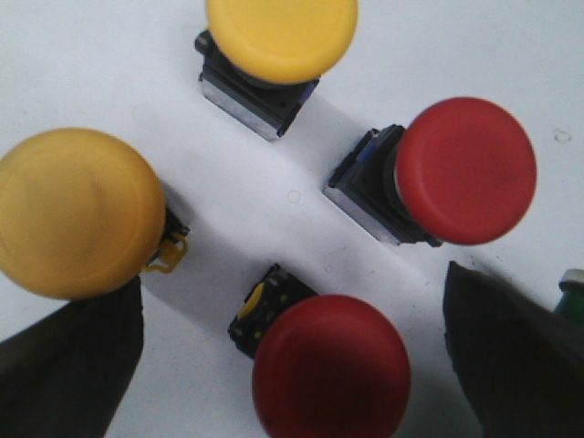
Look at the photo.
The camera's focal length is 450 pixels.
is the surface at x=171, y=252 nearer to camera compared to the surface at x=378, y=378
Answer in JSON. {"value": false}
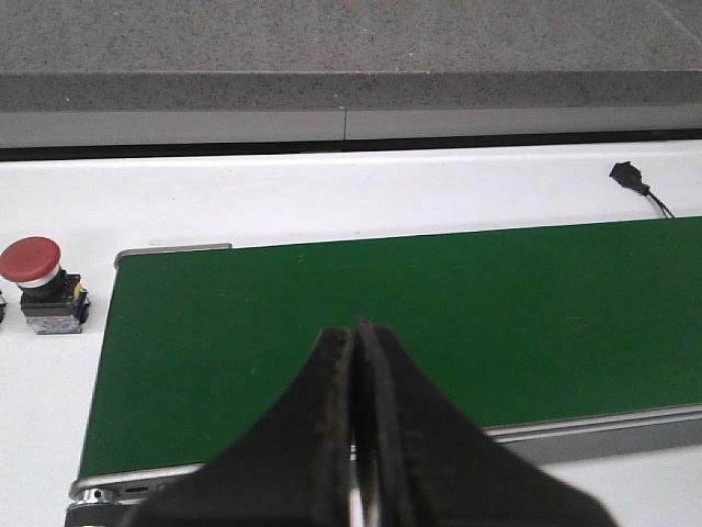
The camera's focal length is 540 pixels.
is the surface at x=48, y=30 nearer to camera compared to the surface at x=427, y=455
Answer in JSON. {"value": false}
